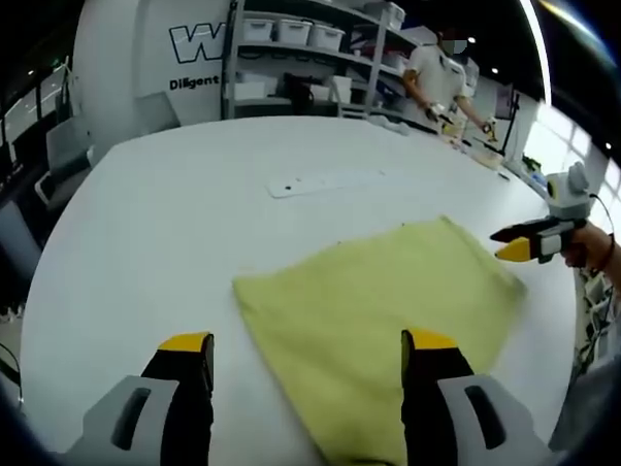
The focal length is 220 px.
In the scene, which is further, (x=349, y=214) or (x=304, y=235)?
(x=349, y=214)

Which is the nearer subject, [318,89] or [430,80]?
[430,80]

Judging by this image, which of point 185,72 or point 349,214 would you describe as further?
point 185,72

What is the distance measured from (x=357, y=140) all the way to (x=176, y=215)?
571 mm

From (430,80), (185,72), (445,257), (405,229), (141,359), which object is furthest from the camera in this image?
(185,72)

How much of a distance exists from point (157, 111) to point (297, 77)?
1.700 m

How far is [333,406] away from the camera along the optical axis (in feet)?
0.393

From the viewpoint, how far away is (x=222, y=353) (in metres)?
0.145

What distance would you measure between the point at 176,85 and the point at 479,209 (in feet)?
8.393

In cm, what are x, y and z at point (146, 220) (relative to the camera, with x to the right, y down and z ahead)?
(-23.4, -2.0, 24.9)

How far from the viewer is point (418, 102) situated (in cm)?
109.7

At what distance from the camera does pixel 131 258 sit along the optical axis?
7.71 inches

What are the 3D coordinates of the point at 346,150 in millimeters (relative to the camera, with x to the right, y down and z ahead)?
(94, -219, 544)

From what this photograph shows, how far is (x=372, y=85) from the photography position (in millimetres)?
1981

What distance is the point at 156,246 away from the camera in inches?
8.51

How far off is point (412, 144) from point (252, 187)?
72.2 cm

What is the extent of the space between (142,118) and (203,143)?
1213 mm

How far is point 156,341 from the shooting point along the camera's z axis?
0.447 feet

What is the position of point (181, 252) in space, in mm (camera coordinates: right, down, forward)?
(-147, 21, 218)

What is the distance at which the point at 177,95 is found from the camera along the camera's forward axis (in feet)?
5.298

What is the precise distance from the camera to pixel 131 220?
0.244 metres

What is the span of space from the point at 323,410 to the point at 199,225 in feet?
0.808

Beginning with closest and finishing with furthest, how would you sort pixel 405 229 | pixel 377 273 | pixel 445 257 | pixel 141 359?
1. pixel 141 359
2. pixel 377 273
3. pixel 445 257
4. pixel 405 229
